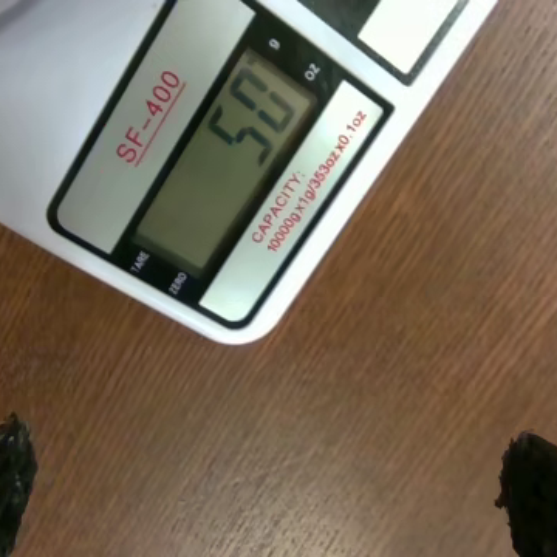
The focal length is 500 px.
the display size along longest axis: 51 mm.
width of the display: 20 mm.
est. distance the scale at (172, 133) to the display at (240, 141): 16 mm.
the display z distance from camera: 118 mm.
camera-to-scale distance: 115 mm.
